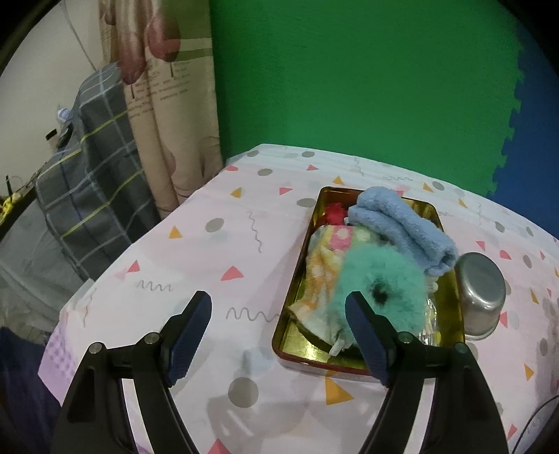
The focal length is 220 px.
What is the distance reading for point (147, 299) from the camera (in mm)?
240

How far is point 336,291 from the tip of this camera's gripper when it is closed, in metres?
0.048

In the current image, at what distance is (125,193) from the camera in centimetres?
57.3

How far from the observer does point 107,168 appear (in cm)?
48.8

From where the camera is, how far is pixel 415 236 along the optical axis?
149 millimetres

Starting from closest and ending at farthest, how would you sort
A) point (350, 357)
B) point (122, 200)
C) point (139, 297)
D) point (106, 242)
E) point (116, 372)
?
point (116, 372)
point (350, 357)
point (139, 297)
point (106, 242)
point (122, 200)

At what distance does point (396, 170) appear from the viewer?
16.24 inches

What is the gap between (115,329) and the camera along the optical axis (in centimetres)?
20.5

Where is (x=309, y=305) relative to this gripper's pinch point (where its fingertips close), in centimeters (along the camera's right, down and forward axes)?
(2.9, 2.9, 6.3)

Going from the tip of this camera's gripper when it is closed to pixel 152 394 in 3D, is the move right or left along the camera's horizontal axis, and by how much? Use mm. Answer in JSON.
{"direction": "left", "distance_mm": 38}

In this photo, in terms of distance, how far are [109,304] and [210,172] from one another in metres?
0.463

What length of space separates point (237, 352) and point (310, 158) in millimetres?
425

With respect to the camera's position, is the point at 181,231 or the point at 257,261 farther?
the point at 181,231

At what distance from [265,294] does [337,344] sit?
0.104 meters

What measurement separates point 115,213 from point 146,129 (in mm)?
311

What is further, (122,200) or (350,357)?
(122,200)

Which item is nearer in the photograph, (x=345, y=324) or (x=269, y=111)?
(x=345, y=324)

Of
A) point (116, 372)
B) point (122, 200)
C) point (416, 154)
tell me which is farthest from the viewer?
point (122, 200)

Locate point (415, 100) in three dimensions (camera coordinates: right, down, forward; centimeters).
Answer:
(28.6, -28.5, 31.2)

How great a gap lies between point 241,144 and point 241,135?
0.090 ft

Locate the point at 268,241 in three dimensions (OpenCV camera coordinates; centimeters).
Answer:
(-1.3, 0.6, 29.5)

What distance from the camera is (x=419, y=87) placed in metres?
0.289

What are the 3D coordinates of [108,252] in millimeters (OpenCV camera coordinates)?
(-550, 49, 540)

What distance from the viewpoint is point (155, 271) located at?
273 mm

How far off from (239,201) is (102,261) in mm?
555

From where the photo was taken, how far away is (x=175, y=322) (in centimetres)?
8.1

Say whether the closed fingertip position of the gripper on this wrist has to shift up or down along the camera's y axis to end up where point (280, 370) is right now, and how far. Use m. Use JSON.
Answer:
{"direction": "down", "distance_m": 0.091}
